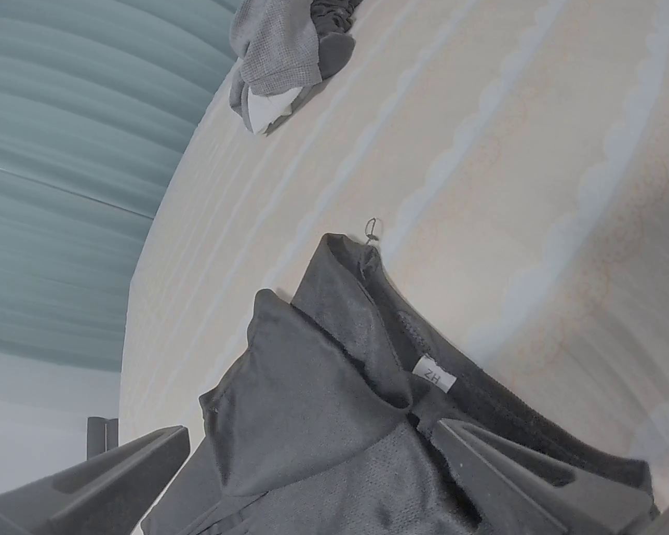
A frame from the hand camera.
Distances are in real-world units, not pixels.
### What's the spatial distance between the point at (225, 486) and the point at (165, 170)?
It comes to 157.9 cm.

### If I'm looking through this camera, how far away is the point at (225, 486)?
I'd say 16.5 cm.

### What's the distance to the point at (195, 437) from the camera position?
Its depth is about 25.8 cm.

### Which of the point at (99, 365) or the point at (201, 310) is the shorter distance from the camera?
That's the point at (201, 310).

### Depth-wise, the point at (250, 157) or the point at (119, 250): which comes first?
That's the point at (250, 157).

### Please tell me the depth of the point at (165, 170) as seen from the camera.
Close to 128.9 cm.

